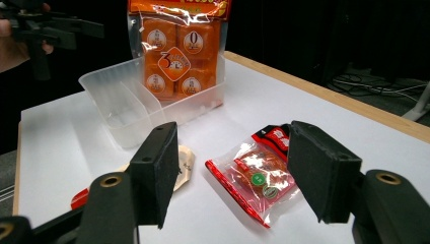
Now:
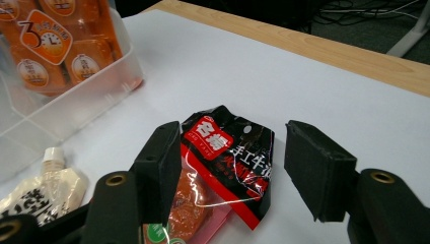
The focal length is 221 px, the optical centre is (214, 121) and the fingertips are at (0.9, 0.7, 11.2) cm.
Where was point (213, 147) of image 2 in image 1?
[285, 144]
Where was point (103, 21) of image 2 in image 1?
[213, 60]
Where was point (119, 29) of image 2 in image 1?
[219, 67]
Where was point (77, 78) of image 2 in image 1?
[183, 92]
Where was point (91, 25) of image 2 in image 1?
[205, 61]
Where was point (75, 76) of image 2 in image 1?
[182, 90]
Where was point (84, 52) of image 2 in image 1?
[194, 76]
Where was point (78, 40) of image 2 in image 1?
[193, 68]
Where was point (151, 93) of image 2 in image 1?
[229, 110]
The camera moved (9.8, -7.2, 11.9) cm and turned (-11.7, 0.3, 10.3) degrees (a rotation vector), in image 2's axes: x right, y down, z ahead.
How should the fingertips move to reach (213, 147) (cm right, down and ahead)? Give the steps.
In image 1: (285, 144)
Lens distortion: small
With the camera's turn undone = (285, 144) rotated by (11.7, -0.3, -10.3) degrees = (283, 86)
Disparity in x = 283 - 213 = 70 px
Pixels from centre = 283 - 214 = 69 px
Depth = (focal length * move right - pixels from centre * move ahead) / disparity = (221 * 9.8 - 69 * 11.9) / 70 = (2165.8 - 821.1) / 70 = 1344.7 / 70 = 19.2 cm
Right of the camera = (x - centre x) * depth / focal length = (213 - 214) * 19.2 / 221 = -0.1 cm
Down from the camera = (y - centre y) * depth / focal length = (147 - 121) * 19.2 / 221 = 2.3 cm
Offset = (right, down, depth) - fingertips = (-0.1, 2.3, 19.2) - (0.9, 0.7, 11.2) = (-1.0, 1.6, 8.0) cm
If I closed now, would that point be between the fingertips? no
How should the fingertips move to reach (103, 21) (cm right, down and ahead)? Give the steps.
In image 1: (213, 60)
Lens distortion: small
With the camera's turn undone = (213, 60) rotated by (11.7, -0.3, -10.3) degrees = (196, 9)
Disparity in x = 196 - 103 = 93 px
Pixels from centre = 196 - 214 = -18 px
Depth = (focal length * move right - pixels from centre * move ahead) / disparity = (221 * 9.8 - (-18) * 11.9) / 93 = (2165.8 - (-214.2)) / 93 = 2380 / 93 = 25.6 cm
Right of the camera = (x - centre x) * depth / focal length = (103 - 214) * 25.6 / 221 = -12.9 cm
Down from the camera = (y - centre y) * depth / focal length = (21 - 121) * 25.6 / 221 = -11.6 cm
Offset = (right, down, depth) - fingertips = (-12.9, -11.6, 25.6) - (0.9, 0.7, 11.2) = (-13.8, -12.3, 14.4) cm
If I closed now, would that point be between the fingertips? no
